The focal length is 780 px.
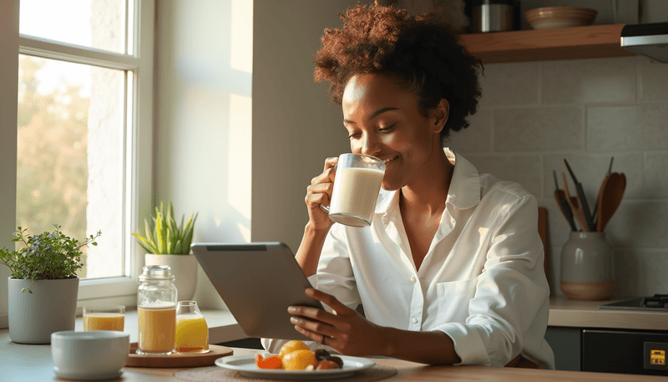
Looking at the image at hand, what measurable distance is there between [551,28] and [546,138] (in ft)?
1.54

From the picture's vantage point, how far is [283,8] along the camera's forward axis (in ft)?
8.69

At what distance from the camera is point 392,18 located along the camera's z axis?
1.88m

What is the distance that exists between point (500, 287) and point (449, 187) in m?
0.39

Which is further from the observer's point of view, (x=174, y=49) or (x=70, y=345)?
(x=174, y=49)

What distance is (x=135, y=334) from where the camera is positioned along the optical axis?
1944 millimetres

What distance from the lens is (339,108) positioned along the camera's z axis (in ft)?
9.88

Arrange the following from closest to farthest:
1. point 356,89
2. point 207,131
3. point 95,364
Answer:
point 95,364 → point 356,89 → point 207,131

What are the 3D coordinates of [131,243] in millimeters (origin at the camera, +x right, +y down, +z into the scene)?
(-665, 173, 2574)

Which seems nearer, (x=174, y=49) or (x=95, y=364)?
(x=95, y=364)

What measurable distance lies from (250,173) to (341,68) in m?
0.69

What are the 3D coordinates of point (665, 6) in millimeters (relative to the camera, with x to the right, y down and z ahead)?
(1172, -653, 2777)

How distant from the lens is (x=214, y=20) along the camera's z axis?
8.37ft

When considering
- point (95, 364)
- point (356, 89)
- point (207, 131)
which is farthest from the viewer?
point (207, 131)

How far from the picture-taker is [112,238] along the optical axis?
100 inches

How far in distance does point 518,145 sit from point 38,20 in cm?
184

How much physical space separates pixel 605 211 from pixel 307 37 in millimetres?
1251

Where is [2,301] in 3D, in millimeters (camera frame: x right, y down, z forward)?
(-875, 290, 2066)

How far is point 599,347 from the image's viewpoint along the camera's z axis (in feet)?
7.89

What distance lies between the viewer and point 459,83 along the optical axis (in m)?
1.93

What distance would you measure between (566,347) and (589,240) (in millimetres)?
506

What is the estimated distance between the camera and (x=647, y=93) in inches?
116

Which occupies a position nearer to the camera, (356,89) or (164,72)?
(356,89)
